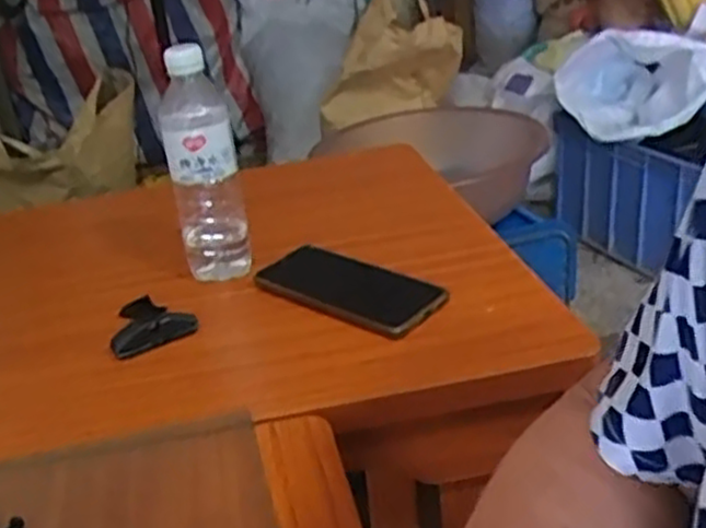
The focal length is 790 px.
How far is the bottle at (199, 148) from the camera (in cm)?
72.0
